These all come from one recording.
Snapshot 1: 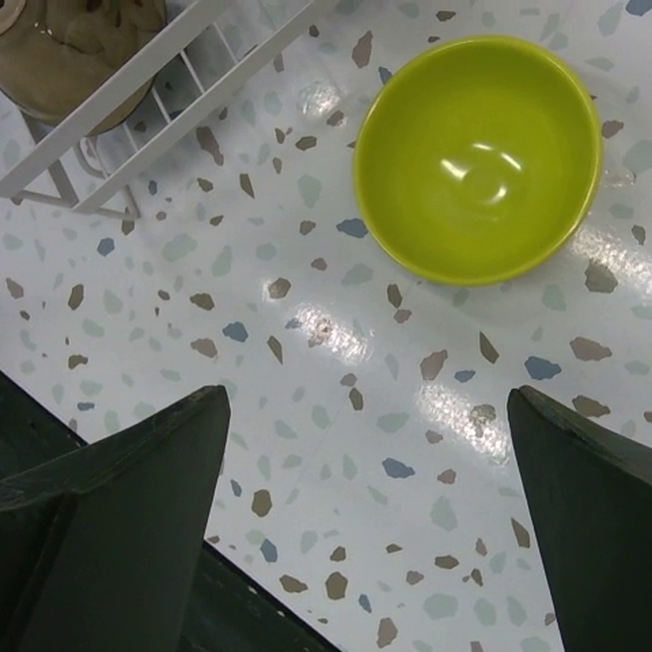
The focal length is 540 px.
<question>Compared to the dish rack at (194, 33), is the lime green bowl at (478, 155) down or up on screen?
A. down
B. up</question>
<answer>A. down</answer>
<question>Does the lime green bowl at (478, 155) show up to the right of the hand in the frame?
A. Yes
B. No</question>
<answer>A. Yes</answer>
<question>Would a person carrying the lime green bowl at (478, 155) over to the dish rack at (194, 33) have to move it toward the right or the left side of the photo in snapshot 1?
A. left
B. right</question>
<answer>A. left</answer>
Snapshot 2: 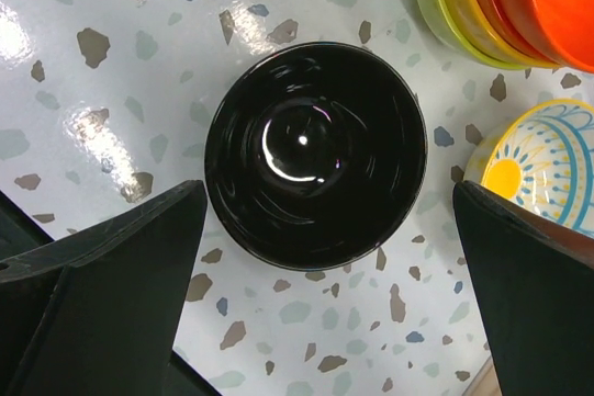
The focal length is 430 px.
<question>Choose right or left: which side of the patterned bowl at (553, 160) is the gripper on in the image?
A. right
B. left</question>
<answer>B. left</answer>
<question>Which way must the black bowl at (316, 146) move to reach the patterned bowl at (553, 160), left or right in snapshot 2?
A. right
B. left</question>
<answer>A. right</answer>
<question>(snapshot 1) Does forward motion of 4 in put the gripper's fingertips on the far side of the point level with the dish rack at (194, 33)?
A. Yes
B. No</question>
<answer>B. No</answer>
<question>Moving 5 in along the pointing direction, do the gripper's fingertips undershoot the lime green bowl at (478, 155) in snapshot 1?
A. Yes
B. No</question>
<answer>A. Yes</answer>
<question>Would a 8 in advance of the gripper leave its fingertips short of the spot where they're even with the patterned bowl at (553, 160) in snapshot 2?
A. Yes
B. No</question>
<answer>B. No</answer>
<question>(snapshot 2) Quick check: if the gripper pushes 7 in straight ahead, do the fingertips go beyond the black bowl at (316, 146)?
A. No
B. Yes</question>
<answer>B. Yes</answer>
